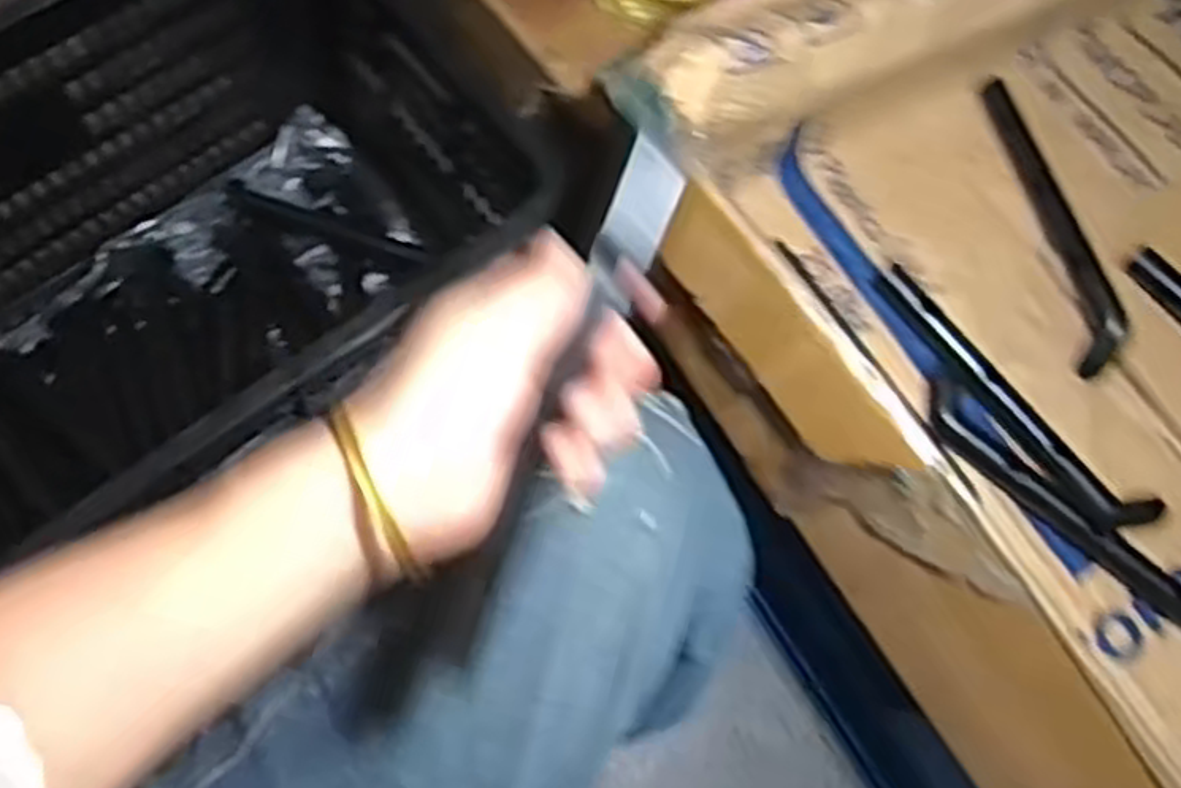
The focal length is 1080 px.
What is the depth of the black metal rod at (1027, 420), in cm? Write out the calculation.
Endpoints: (872, 281), (1142, 525)
Actual size ~ 25.3 cm
Size in the image = sqrt((1142 - 872)**2 + (525 - 281)**2) = 364 px
Distance = focal length * actual size / size in the image = 1080 * 25.3 / 364 = 75.1 cm
